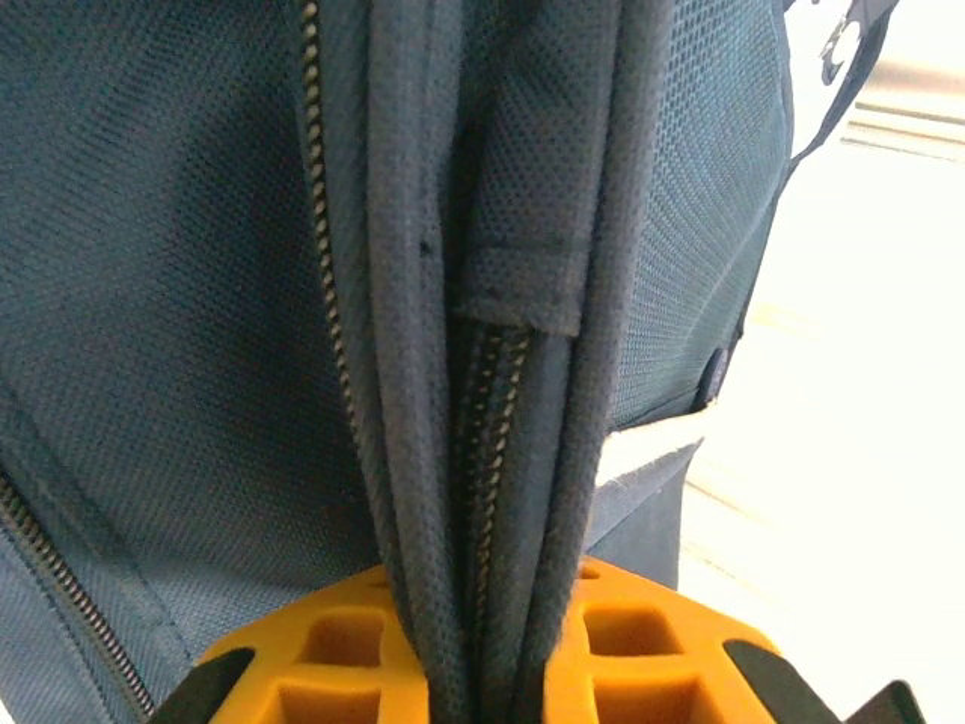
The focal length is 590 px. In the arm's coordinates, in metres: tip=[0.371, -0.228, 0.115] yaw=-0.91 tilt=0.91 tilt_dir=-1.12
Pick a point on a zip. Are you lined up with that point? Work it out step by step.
Zip: at (24, 531)
Where the gripper would land, going straight down: (340, 473)
Error right in the image ≈ -0.043 m
Error up in the image ≈ 0.000 m
Image right, in the arm's axes = (cos(yaw), sin(yaw)) = (cos(-0.91), sin(-0.91)) = (0.614, -0.790)
Image up, in the arm's axes = (-sin(yaw), cos(yaw)) = (0.790, 0.614)
Move = error right * image right + error up * image up = -0.043 * (0.614, -0.790) + 0.000 * (0.790, 0.614) = (-0.026, 0.034) m
New position = tip + move = (0.371, -0.228) + (-0.026, 0.034) = (0.345, -0.194) m
Distance to move = sqrt((-0.026)^2 + 0.034^2) = 0.043 m
Lined up (within 0.02 m)? 0.043 >= 0.02, so no
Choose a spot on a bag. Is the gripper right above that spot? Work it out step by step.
Bag: at (353, 263)
Where the gripper would land, going straight down: (340, 473)
Error right in the image ≈ -0.011 m, after correcting for the viewing angle (in raw pixels, the point is right of the landing spot)
Error up in the image ≈ 0.057 m
Image right, in the arm's axes = (cos(yaw), sin(yaw)) = (cos(-0.91), sin(-0.91)) = (0.614, -0.790)
Image up, in the arm's axes = (-sin(yaw), cos(yaw)) = (0.790, 0.614)
Move = error right * image right + error up * image up = -0.011 * (0.614, -0.790) + 0.057 * (0.790, 0.614) = (0.038, 0.044) m
New position = tip + move = (0.371, -0.228) + (0.038, 0.044) = (0.409, -0.184) m
Distance to move = sqrt(0.038^2 + 0.044^2) = 0.058 m
Lined up (within 0.02 m)? 0.058 >= 0.02, so no
